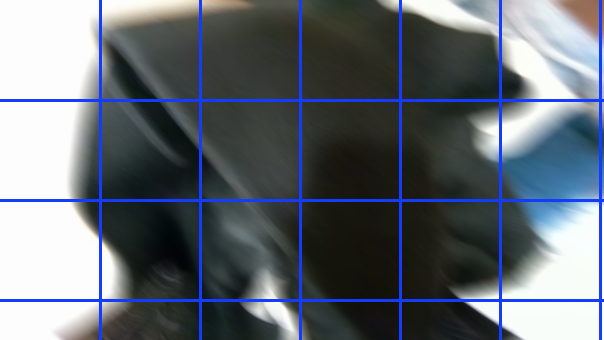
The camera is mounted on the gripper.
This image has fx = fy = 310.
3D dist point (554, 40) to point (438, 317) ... 17.9 cm
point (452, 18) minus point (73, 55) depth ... -7.7 cm
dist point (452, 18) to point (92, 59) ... 26.9 cm
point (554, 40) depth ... 16.5 cm
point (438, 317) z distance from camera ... 6.8 cm
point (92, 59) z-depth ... 25.2 cm
